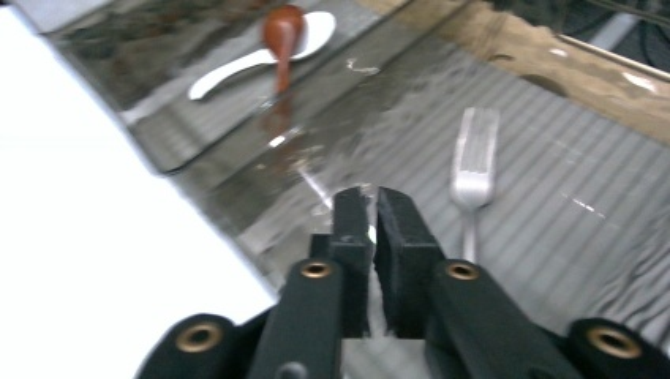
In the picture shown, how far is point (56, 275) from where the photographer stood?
225 millimetres

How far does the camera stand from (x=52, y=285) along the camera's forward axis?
22.2 centimetres

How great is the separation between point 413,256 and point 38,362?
0.241 metres

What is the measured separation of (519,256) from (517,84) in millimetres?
139

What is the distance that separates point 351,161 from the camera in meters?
0.228

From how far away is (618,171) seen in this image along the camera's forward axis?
21.5 cm

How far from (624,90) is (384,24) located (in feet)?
0.551

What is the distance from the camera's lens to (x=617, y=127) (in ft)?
0.758

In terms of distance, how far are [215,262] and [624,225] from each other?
0.802 feet

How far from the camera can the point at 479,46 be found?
26.2cm

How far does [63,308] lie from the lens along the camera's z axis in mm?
212

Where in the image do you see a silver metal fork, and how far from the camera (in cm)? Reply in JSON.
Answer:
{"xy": [473, 168], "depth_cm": 22.0}

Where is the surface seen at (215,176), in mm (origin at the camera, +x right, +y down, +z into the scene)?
(-61, -7, 175)

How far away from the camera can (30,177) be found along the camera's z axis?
10.78 inches

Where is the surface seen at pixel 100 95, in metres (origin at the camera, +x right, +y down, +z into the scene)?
(-0.215, -0.086, 0.312)

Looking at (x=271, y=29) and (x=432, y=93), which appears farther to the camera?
(x=271, y=29)

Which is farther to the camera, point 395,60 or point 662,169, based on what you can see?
point 662,169
